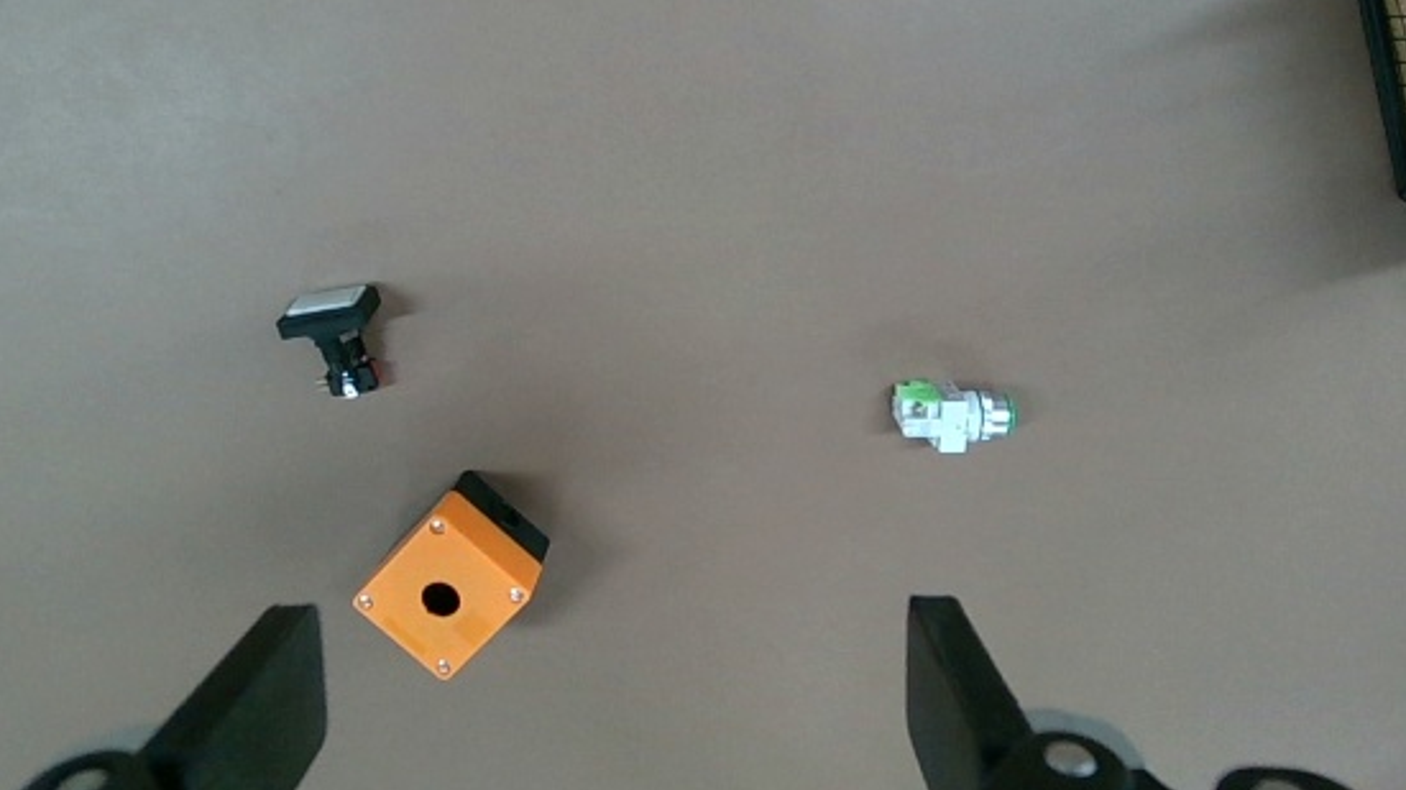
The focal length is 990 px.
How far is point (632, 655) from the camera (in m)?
0.620
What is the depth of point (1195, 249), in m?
0.553
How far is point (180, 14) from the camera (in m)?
0.554
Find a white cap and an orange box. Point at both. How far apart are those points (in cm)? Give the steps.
White cap: at (333, 331), depth ≈ 55.1 cm
Orange box: at (453, 576), depth ≈ 54.2 cm
Difference in the image plane ≈ 15.1 cm
Depth difference = 55.1 - 54.2 = 0.9 cm
Straight-line distance = √(difference in the image plane² + depth difference²) = √(15.1² + 0.9²) = 15.1 cm
